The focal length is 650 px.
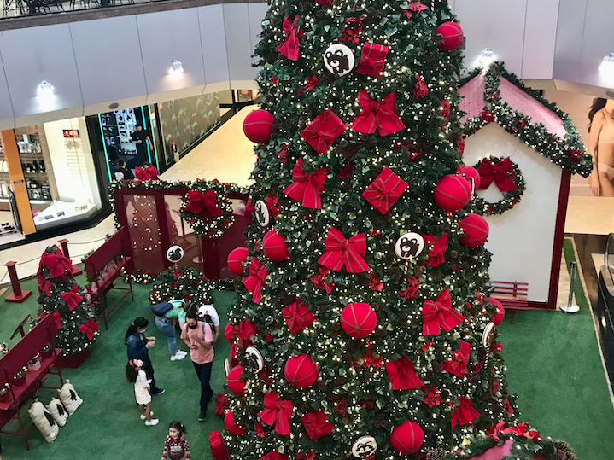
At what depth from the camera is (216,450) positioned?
266 inches

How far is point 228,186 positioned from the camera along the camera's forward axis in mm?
10345

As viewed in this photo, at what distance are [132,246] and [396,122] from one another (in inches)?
283

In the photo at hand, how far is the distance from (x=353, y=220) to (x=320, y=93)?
104 cm

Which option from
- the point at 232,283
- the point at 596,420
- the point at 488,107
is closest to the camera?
the point at 596,420

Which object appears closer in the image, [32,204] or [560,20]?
[560,20]

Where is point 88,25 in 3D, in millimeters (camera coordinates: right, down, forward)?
(-3930, -3680, 11637)

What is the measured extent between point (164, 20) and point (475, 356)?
30.2ft

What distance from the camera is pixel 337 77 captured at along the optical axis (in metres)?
5.10

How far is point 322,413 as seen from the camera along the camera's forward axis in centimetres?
573

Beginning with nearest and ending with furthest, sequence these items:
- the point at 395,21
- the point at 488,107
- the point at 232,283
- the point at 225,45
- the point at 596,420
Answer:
the point at 395,21 < the point at 596,420 < the point at 488,107 < the point at 232,283 < the point at 225,45

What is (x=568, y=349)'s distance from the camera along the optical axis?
29.4ft

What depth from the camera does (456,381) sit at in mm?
5894

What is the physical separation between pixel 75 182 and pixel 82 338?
645cm

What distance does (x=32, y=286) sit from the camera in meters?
11.5

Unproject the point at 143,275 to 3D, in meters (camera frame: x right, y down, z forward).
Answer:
(-2.84, 0.79, 11.20)

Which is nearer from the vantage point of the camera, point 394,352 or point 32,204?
point 394,352

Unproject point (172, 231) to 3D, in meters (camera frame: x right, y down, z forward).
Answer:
(-2.26, 0.03, 10.79)

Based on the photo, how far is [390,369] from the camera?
5.62 metres

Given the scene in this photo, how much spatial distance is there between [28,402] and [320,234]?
5071mm

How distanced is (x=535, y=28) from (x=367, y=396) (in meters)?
8.44

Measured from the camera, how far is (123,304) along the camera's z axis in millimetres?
10602

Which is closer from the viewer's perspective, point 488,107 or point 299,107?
point 299,107
